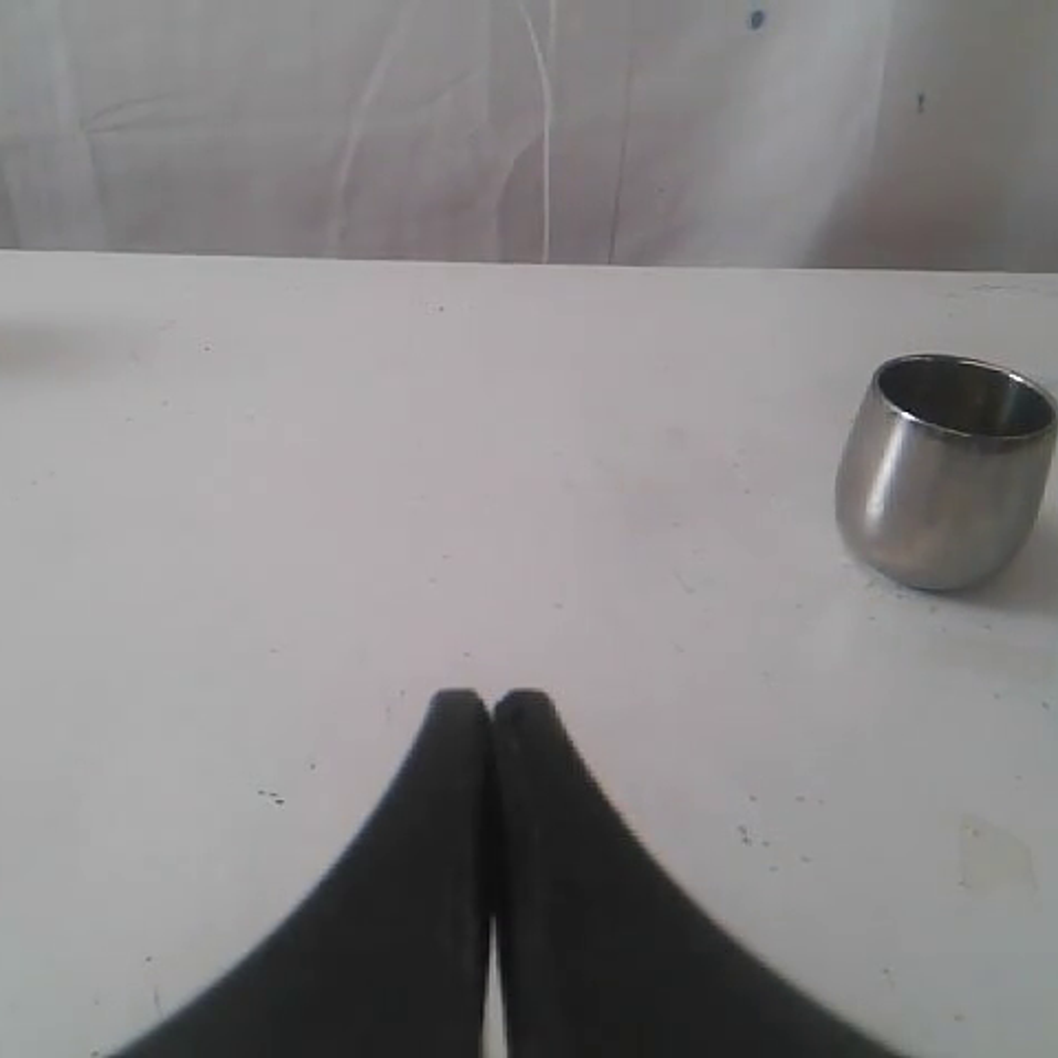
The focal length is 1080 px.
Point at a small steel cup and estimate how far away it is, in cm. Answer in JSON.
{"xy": [948, 468], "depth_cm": 39.6}
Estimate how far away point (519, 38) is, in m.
0.72
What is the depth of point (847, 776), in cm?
34.4
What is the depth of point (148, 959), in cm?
28.1
